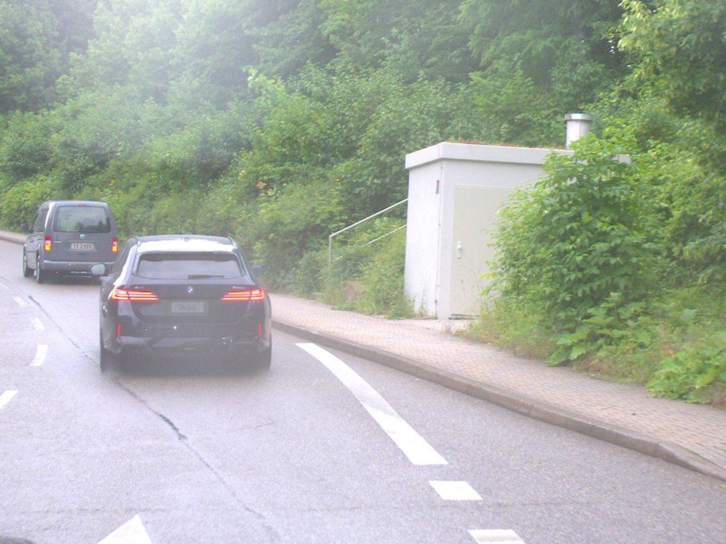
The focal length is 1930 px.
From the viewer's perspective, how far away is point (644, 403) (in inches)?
676

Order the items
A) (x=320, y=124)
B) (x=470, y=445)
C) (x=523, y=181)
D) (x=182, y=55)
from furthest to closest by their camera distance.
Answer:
(x=182, y=55) → (x=320, y=124) → (x=523, y=181) → (x=470, y=445)

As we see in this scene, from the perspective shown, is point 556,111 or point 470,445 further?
point 556,111

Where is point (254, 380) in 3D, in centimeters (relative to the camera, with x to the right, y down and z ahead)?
(-113, 114, 2032)

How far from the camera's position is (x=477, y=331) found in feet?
85.8

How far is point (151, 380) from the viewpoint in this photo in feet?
66.3

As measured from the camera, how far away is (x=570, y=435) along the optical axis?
15.5m

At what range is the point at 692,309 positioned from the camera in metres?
21.4

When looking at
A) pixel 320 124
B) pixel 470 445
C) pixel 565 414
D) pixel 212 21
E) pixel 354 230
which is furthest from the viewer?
pixel 212 21

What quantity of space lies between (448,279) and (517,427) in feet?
47.9

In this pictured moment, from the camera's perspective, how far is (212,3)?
6281 cm

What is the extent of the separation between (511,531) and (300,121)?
32.8 meters

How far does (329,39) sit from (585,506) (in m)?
43.9

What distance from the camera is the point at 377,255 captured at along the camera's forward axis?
34.5m

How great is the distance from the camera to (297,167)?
4303cm

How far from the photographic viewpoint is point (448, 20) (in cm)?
4577

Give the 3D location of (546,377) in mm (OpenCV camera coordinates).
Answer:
(1881, 1075, 19757)

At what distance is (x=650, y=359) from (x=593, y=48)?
19287 mm

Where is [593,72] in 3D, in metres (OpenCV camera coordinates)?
(4.54, -3.91, 37.98)

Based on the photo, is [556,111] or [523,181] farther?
[556,111]

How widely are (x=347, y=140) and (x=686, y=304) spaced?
810 inches

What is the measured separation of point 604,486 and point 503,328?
1243 cm

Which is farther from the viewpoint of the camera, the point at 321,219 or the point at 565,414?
the point at 321,219
